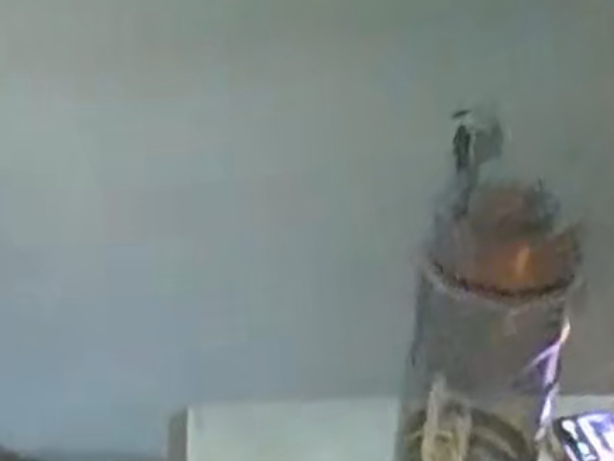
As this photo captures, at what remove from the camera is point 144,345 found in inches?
54.91

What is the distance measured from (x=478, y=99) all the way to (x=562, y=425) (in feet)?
0.859

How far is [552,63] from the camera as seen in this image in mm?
592

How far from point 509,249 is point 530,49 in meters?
0.116

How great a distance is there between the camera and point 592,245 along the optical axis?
0.754 m

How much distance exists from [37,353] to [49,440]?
0.191 m

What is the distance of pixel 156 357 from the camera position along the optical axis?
1381mm

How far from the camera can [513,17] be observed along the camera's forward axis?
53.6 cm

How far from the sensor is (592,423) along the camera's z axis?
0.726 meters

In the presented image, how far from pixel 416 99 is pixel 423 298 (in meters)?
0.114

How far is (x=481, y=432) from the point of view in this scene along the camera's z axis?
0.703m

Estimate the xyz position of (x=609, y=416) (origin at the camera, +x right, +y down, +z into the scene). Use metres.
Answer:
(0.215, 0.135, 0.735)

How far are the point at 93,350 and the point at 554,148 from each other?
2.995 feet

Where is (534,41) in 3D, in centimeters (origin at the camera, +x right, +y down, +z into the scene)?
(12.1, -10.2, 56.3)

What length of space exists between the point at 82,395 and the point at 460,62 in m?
1.050

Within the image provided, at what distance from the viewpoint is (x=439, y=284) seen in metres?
0.552

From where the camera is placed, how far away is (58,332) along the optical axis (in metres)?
1.389

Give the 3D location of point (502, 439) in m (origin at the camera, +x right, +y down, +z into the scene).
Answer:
(0.135, 0.146, 0.701)
